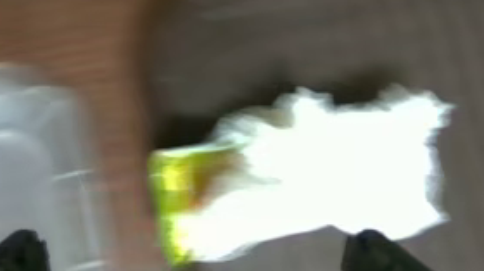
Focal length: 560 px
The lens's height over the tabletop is 12 inches.
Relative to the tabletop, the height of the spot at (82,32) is 0 inches.
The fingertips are 8 inches off the tabletop.
